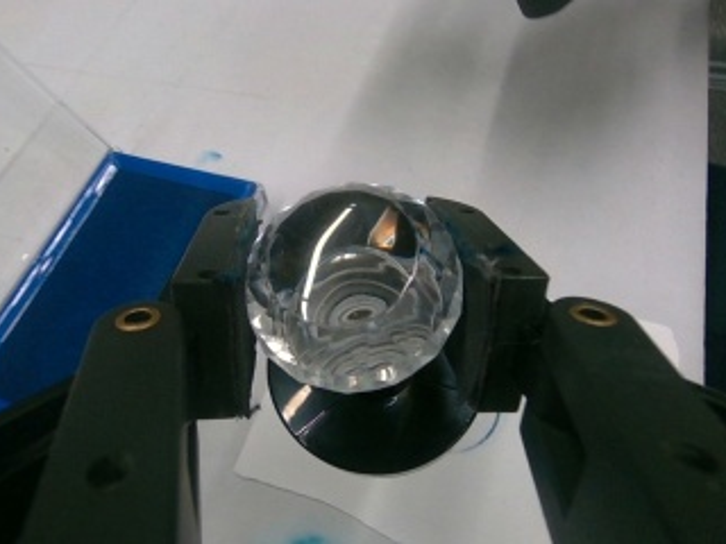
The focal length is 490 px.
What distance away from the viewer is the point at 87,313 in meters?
0.196

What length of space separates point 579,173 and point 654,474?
0.663 ft

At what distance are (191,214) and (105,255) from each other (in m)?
0.042

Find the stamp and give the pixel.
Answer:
(352, 298)

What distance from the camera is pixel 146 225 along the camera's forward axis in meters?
0.215

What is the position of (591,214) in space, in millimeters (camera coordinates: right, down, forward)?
(97, -25, 221)

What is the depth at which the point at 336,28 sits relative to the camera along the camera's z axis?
29.2 cm

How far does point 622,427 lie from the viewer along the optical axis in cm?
5.9

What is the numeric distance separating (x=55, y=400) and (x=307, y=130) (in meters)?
0.210

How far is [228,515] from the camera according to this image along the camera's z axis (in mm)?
171

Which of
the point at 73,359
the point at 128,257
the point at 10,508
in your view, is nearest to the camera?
the point at 10,508

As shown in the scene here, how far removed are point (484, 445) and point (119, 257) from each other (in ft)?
0.550

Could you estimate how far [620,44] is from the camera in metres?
0.269

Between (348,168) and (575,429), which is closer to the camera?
(575,429)

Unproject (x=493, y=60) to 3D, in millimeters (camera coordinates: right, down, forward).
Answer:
(69, -113, 270)

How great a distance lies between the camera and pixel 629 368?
69mm

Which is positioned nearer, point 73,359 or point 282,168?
point 73,359

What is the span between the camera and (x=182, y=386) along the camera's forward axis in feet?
0.205
